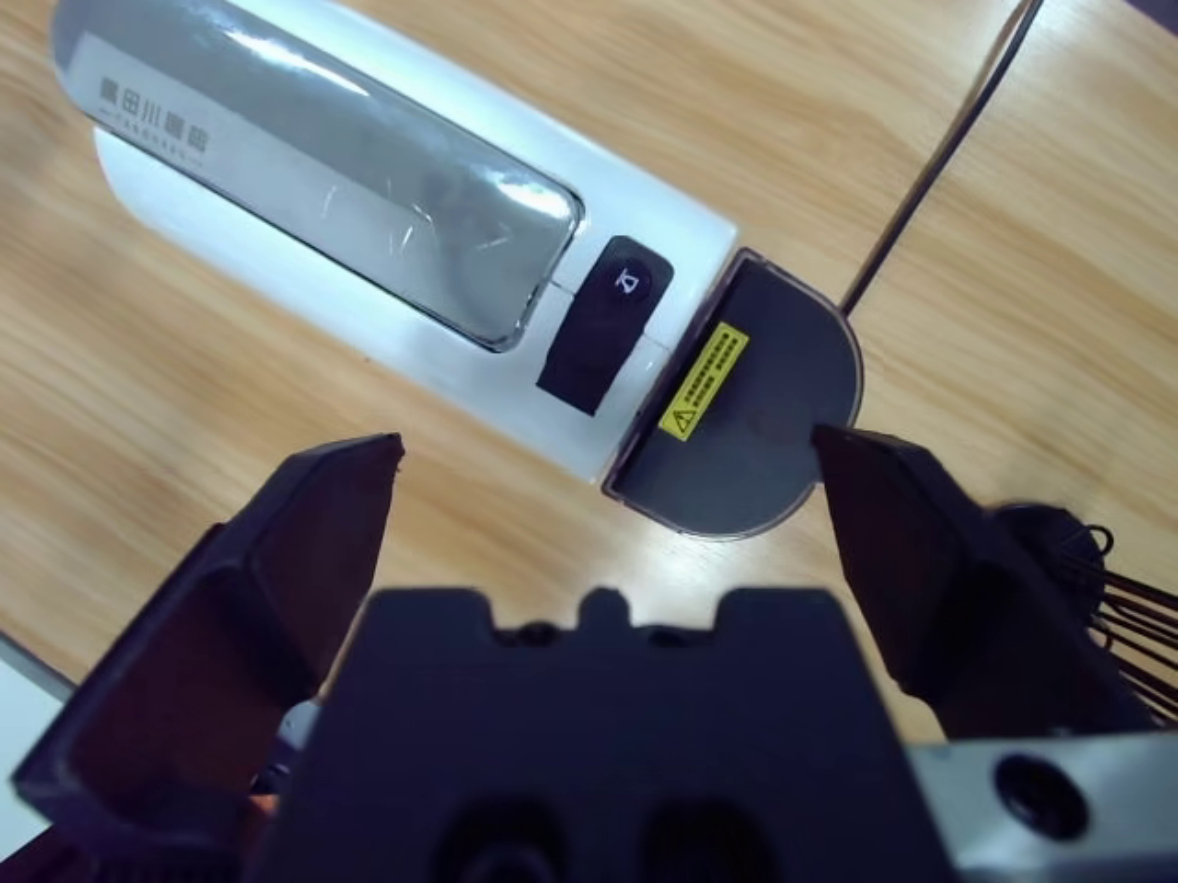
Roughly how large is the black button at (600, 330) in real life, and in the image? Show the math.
True span: about 4.8 cm
Endpoints: (563, 399), (646, 247)
Apparent span = sqrt((646 - 563)^2 + (399 - 247)^2) = 173 px
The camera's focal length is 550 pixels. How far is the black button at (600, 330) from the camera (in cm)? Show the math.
Distance from the camera = focal length * true span / apparent span = 550 * 4.8 / 173 = 15.3 cm
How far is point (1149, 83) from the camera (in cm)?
32.8
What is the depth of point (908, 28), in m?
0.335
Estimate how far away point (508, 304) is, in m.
0.155
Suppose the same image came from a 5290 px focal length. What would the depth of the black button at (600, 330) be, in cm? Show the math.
Distance from the camera = focal length * true span / apparent span = 5290 * 4.8 / 173 = 146.8 cm
